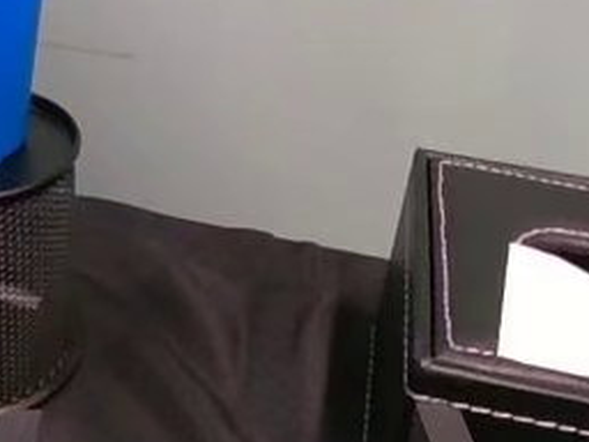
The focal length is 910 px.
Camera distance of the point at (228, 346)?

38.0 cm, roughly.

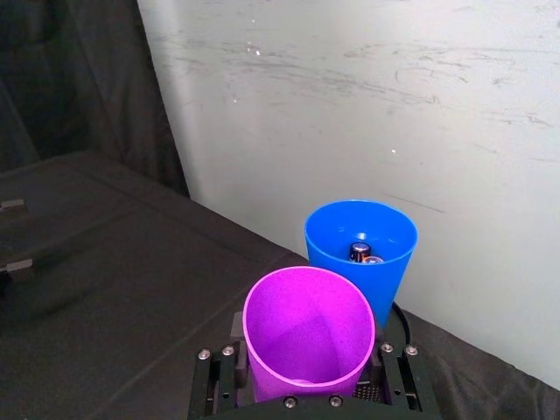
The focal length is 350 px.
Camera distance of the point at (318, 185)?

77.3 cm, roughly.

